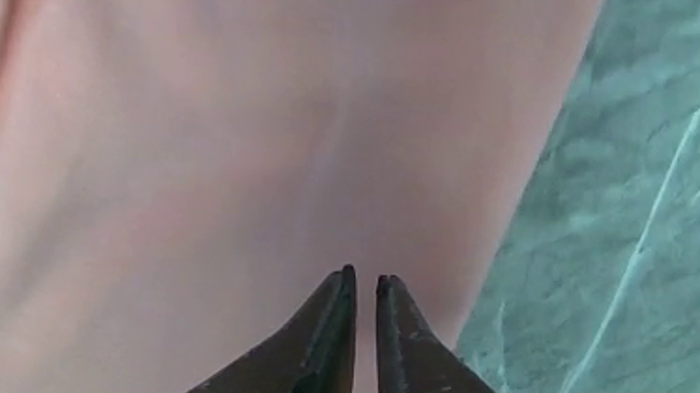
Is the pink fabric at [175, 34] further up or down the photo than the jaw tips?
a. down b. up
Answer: b. up
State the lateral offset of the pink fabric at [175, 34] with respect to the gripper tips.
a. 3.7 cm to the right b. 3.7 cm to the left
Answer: b. 3.7 cm to the left
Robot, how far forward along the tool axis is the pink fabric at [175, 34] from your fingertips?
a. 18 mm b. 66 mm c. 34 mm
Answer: c. 34 mm
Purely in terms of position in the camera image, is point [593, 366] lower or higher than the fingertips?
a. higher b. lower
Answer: b. lower
